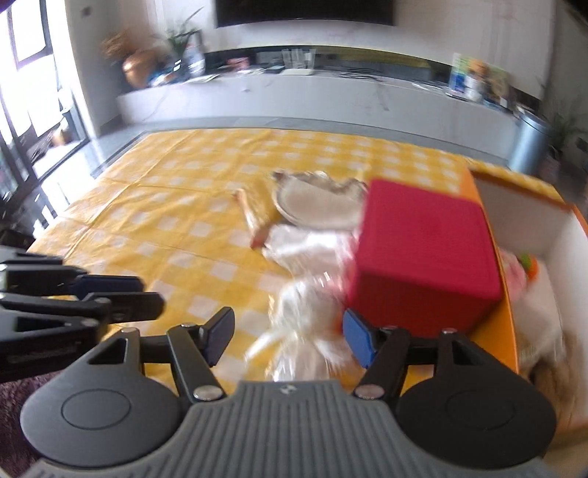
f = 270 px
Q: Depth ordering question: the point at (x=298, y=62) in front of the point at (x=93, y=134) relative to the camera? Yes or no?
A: Yes.
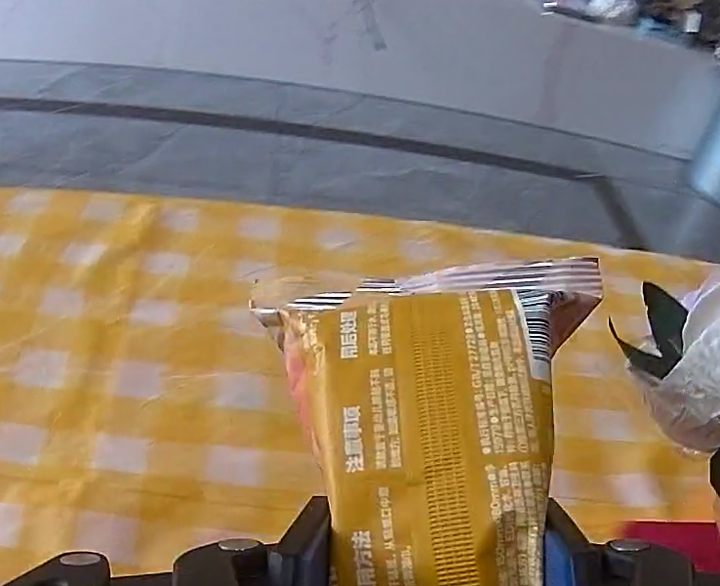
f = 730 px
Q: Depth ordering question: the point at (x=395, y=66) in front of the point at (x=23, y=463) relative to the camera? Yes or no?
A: No.
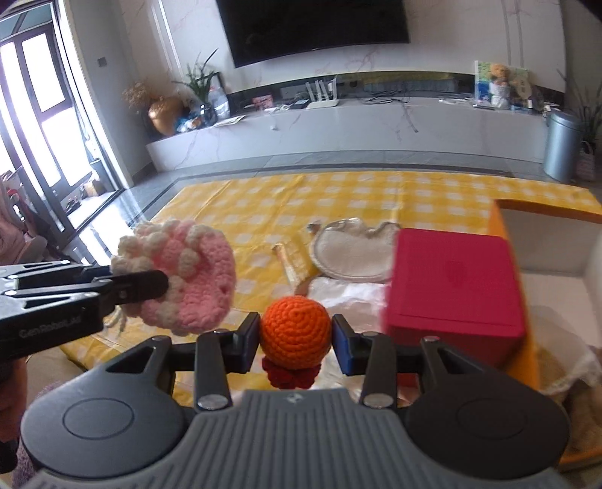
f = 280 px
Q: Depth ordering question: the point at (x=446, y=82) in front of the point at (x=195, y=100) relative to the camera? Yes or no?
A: Yes.
